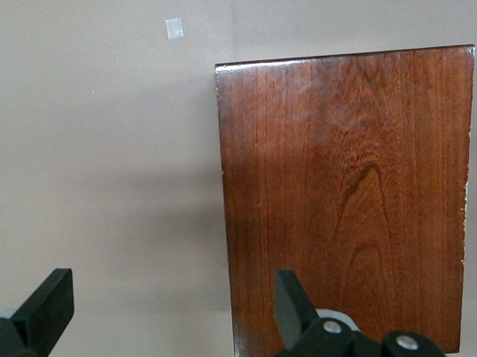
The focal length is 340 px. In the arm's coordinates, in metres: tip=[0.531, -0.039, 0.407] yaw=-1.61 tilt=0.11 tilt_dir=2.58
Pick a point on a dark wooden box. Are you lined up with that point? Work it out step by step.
Dark wooden box: pixel (347, 197)
Going straight down, the gripper lands at: (204, 139)
Error right in the image: about 0.160 m
Error up in the image: about -0.032 m
Image right, in the arm's axes = (cos(yaw), sin(yaw)) = (cos(-1.61), sin(-1.61)) = (-0.039, -0.999)
Image up, in the arm's axes = (-sin(yaw), cos(yaw)) = (0.999, -0.039)
Move = error right * image right + error up * image up = 0.160 * (-0.039, -0.999) + (-0.032) * (0.999, -0.039) = (-0.038, -0.159) m
Target = tip + move = (0.531, -0.039) + (-0.038, -0.159) = (0.493, -0.198) m
Length of the move = sqrt((-0.038)^2 + (-0.159)^2) = 0.163 m
Lined up (within 0.02 m)? 0.163 >= 0.02, so no
